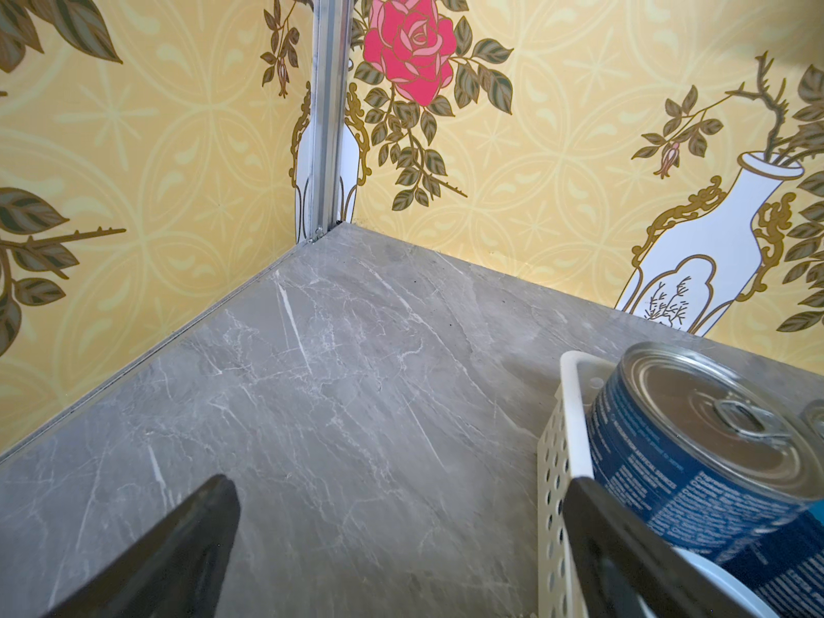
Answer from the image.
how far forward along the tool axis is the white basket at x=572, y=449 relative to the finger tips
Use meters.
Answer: 0.060 m.
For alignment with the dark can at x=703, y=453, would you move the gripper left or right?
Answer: Right.
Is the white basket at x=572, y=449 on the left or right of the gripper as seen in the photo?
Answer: Right.
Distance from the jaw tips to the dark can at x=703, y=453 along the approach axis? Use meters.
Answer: 0.038 m.
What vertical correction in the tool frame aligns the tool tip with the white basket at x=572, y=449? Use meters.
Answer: 0.052 m down.
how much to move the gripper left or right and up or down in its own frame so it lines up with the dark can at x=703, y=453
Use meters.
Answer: 0.128 m right / 0.030 m down.
